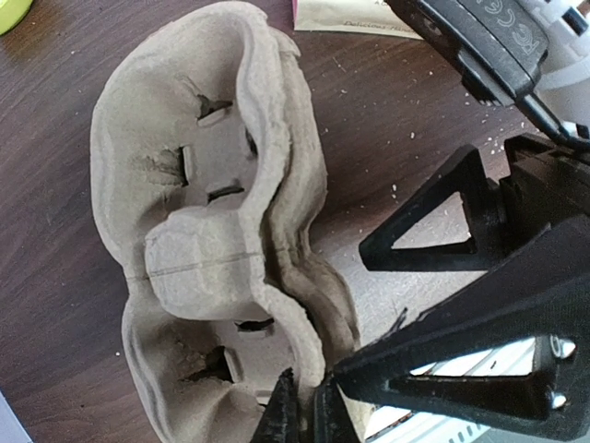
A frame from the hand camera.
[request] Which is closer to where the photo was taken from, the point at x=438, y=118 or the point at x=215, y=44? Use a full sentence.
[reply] From the camera's viewpoint, the closer of the point at x=438, y=118 and the point at x=215, y=44 is the point at x=215, y=44.
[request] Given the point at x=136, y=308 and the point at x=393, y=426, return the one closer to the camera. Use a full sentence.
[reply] Of the point at x=136, y=308 and the point at x=393, y=426, the one in front from the camera's view is the point at x=136, y=308.
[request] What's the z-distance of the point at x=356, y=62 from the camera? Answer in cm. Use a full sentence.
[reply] The z-distance from the camera to the point at x=356, y=62 is 24.5cm.
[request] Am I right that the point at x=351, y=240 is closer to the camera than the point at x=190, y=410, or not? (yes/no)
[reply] No
